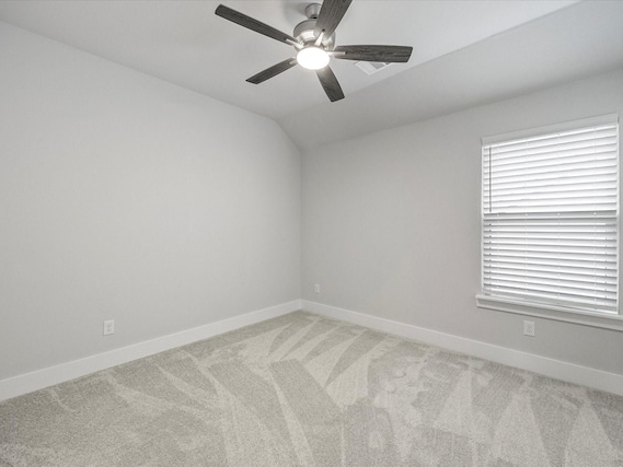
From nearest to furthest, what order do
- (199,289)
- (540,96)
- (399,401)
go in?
(399,401)
(540,96)
(199,289)

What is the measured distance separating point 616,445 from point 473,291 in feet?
4.60

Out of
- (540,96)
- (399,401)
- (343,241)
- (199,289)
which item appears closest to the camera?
(399,401)

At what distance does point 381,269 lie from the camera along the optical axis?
3693 millimetres

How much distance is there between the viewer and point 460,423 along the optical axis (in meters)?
1.94

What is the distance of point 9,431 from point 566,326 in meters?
3.94

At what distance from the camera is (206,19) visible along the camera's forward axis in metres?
2.14

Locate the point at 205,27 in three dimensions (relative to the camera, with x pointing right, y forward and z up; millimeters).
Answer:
(-768, 2234, 1488)

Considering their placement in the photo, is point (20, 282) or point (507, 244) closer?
point (20, 282)

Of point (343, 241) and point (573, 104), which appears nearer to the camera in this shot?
point (573, 104)

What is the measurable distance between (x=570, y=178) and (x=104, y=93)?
3919 millimetres

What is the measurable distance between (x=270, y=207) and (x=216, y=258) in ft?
3.41

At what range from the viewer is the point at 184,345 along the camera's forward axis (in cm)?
316

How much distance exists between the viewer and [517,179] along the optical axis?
2767 mm

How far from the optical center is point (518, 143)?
9.01 feet

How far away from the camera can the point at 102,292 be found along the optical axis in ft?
8.64

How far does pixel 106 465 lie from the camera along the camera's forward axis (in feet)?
5.20

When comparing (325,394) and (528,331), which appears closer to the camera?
(325,394)

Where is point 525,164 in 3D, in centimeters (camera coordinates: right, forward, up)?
(186, 272, 60)

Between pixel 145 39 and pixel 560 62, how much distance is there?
10.3ft

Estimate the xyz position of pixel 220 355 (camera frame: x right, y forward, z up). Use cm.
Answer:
(-85, 290, -115)

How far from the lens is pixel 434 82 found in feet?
9.25

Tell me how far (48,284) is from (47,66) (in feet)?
5.47
